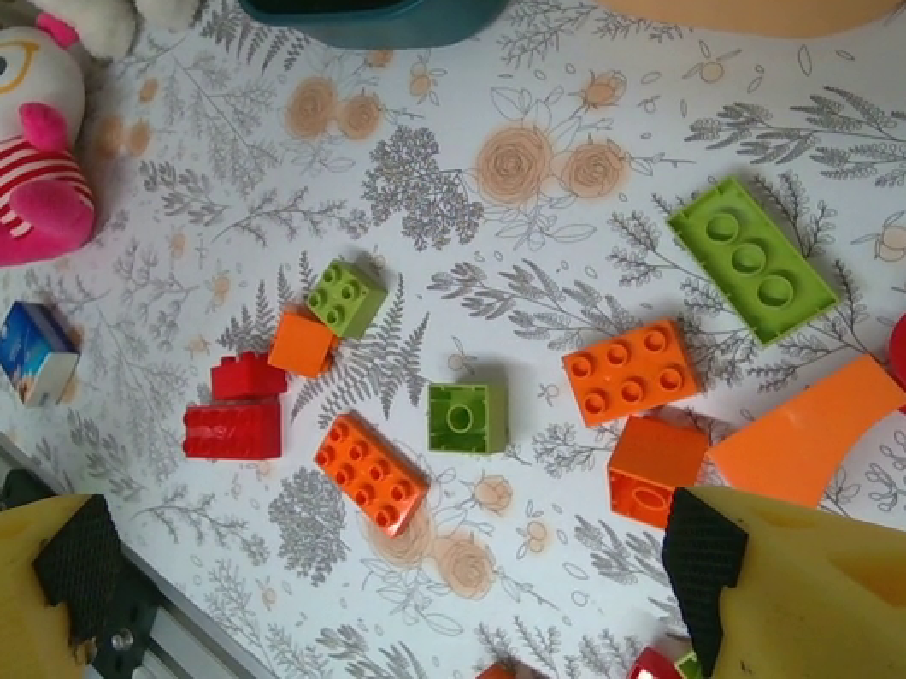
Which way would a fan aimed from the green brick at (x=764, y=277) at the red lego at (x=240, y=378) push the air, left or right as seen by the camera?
left
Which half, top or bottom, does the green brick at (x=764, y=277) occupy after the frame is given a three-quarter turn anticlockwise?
bottom
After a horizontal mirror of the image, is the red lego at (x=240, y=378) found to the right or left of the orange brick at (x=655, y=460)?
right
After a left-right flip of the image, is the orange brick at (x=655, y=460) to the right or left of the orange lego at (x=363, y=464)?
left
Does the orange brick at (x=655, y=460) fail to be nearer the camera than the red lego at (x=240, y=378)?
no
